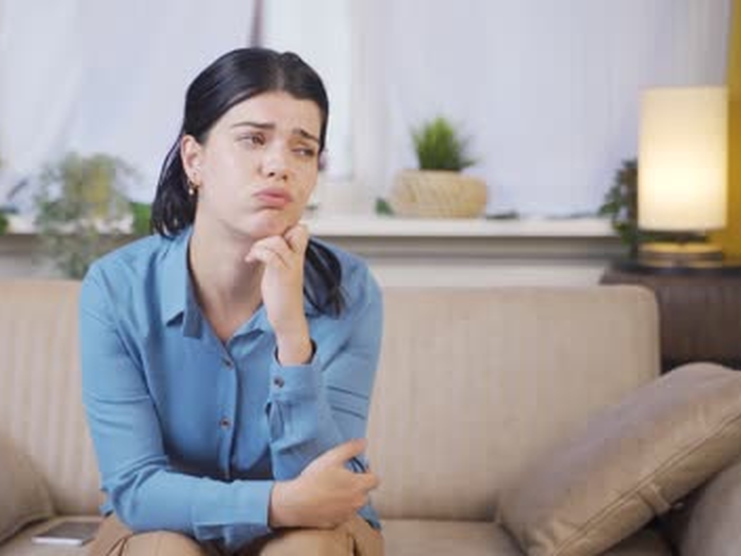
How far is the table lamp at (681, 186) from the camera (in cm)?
277.1
